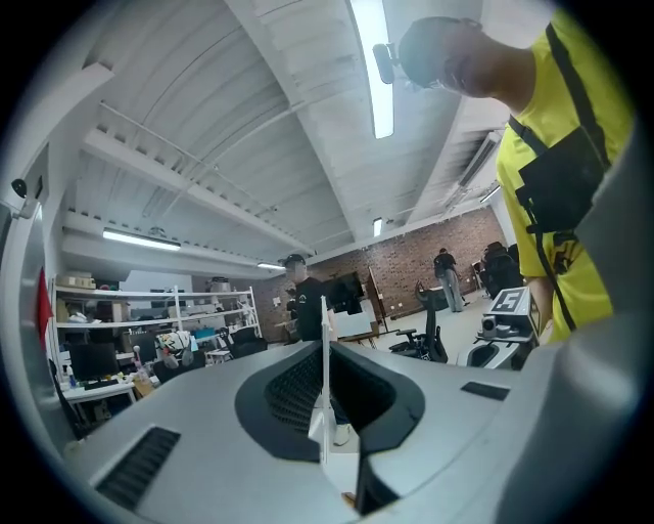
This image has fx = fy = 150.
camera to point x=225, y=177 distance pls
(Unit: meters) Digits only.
1.59
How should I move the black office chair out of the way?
Hold it by the backrest and roll it slowly along the floor, watching for people and equipment nearby.
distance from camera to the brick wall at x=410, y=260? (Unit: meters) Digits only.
4.70
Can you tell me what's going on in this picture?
A fisheye view shows a workshop-like office with a few people standing around, office chairs, white shelves full of items, and a brick wall at the back.
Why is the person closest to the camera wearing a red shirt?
The shirt of the person closest to the camera is actually bright yellow, not red.
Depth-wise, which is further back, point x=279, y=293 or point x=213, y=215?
point x=279, y=293
